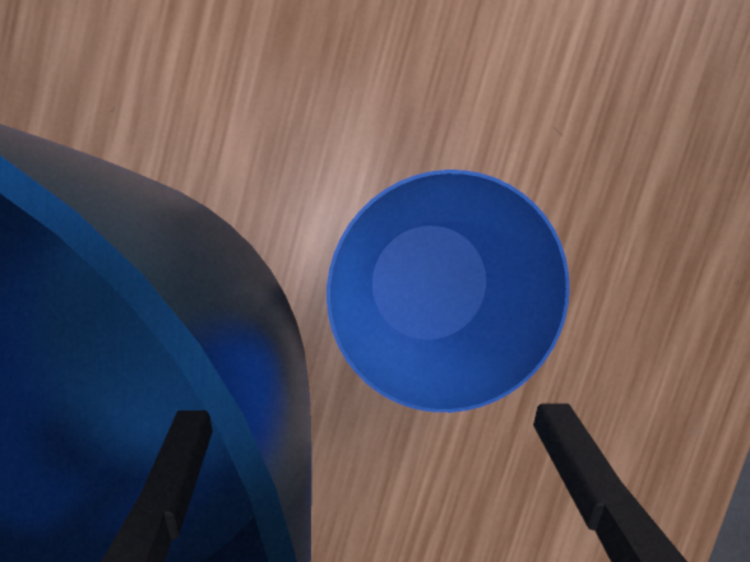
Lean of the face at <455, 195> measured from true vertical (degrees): 32
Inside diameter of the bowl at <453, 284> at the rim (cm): 8.8
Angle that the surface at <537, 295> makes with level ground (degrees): 60
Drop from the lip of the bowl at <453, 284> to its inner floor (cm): 3.1
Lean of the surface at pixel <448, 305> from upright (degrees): 90
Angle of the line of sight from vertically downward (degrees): 10
